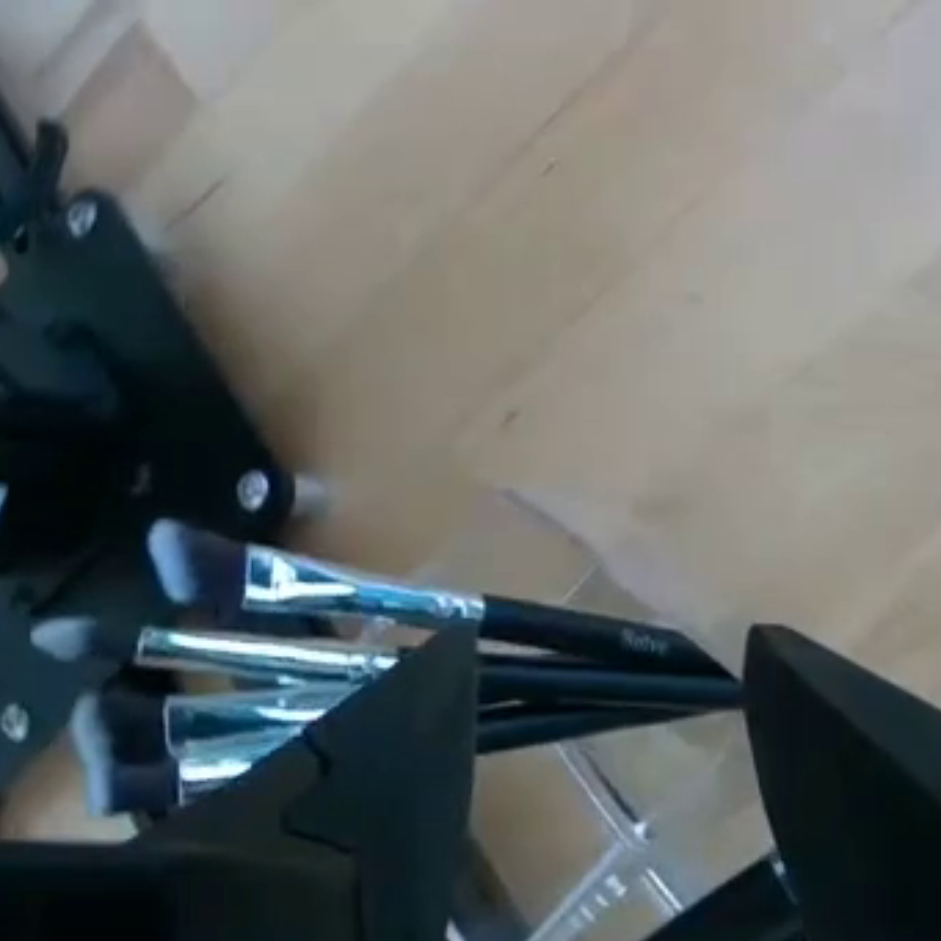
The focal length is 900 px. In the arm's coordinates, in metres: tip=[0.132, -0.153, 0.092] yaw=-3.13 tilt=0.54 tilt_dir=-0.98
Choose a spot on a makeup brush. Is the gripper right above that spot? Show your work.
Makeup brush: pixel (423, 605)
Going straight down, the gripper lands at: (662, 637)
Offset right in the image ≈ -0.033 m
Offset up in the image ≈ 0.006 m
Image right, in the arm's axes = (cos(yaw), sin(yaw)) = (cos(-3.13), sin(-3.13)) = (-1.000, -0.012)
Image up, in the arm's axes = (-sin(yaw), cos(yaw)) = (0.012, -1.000)
Move = offset right × image right + offset up × image up = -0.033 × (-1.000, -0.012) + 0.006 × (0.012, -1.000) = (0.033, -0.006) m
Goal = tip + move = (0.132, -0.153) + (0.033, -0.006) = (0.165, -0.159) m
Length of the move = √(0.033² + (-0.006)²) = 0.034 m
Lined up (within 0.02 m)? 0.034 ≥ 0.02, so no
